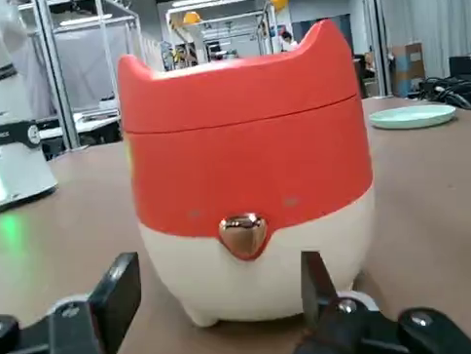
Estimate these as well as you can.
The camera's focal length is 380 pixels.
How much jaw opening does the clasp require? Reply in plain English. I'd say 2.6 cm.
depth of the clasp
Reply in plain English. Close to 20.2 cm.
